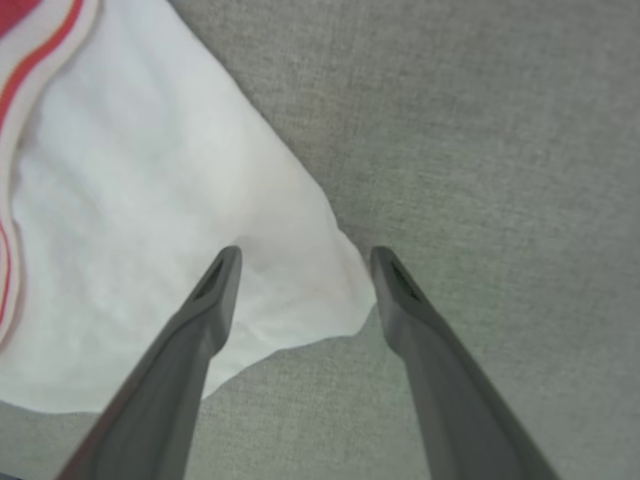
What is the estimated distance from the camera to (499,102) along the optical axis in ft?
0.336

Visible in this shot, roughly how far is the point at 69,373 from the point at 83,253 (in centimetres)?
5.7

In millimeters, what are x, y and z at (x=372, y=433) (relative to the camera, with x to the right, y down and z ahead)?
(23, 84, 142)

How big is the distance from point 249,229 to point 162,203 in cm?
3.1

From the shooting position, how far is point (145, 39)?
0.089 meters

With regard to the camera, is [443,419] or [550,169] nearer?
[443,419]

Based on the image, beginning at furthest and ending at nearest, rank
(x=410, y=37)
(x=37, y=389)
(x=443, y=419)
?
(x=37, y=389) → (x=410, y=37) → (x=443, y=419)

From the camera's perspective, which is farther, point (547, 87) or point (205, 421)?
point (205, 421)

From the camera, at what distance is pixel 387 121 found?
0.102 metres

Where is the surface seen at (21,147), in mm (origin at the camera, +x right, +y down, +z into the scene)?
(-98, -30, 96)

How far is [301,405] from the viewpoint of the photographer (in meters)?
0.136

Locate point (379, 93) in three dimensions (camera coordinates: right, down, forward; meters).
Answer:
(0.018, -0.045, 0.099)

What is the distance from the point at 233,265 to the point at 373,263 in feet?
0.143

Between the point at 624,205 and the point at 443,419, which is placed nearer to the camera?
the point at 443,419

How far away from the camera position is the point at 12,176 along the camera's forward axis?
9.8 cm

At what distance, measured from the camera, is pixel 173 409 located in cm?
6.1

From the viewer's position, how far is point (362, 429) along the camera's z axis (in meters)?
0.141

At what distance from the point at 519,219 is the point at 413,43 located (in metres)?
0.068

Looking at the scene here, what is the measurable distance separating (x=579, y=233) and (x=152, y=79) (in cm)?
15.1

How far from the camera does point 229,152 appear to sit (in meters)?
0.100

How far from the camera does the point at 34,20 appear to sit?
8.3 centimetres

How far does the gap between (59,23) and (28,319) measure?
0.346 feet

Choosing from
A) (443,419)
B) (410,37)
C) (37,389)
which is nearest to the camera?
(443,419)
